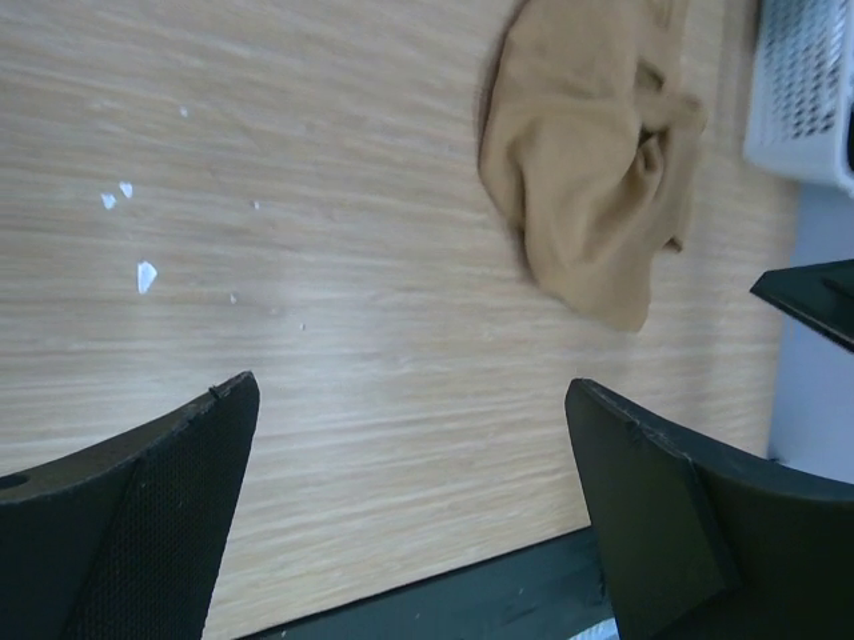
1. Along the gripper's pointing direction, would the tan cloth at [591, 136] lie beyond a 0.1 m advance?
Yes
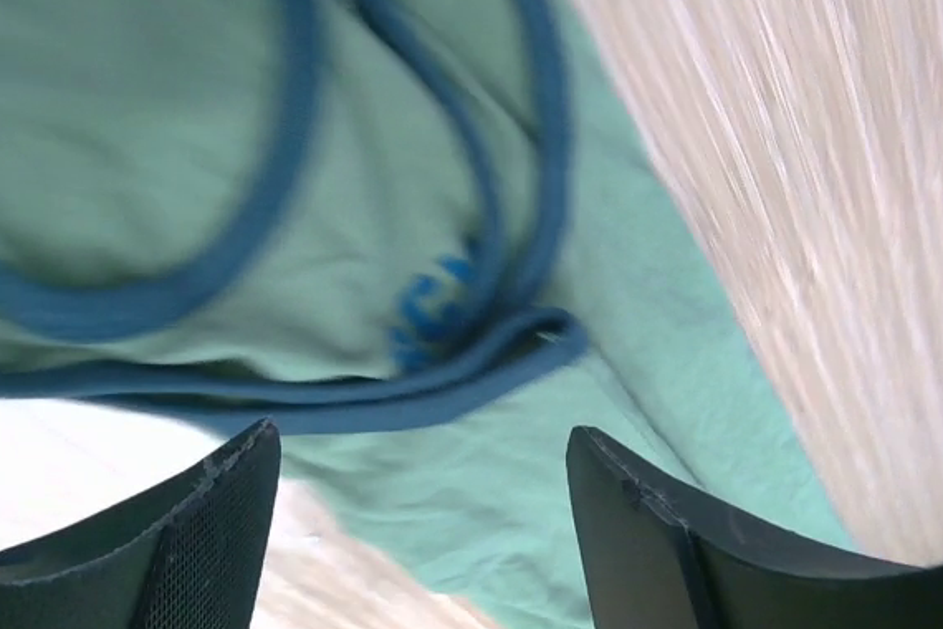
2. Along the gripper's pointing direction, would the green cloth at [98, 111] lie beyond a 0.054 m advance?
Yes
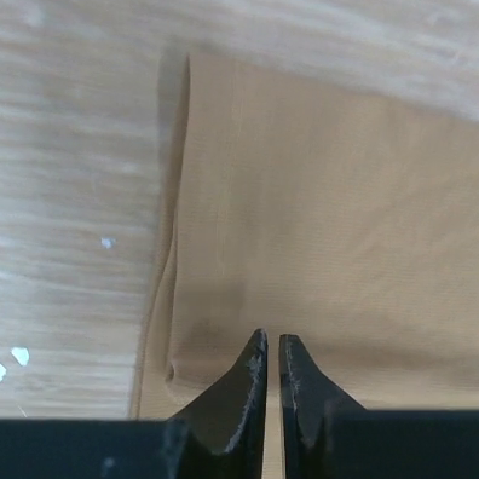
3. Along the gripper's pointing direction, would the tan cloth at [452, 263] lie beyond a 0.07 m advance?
No
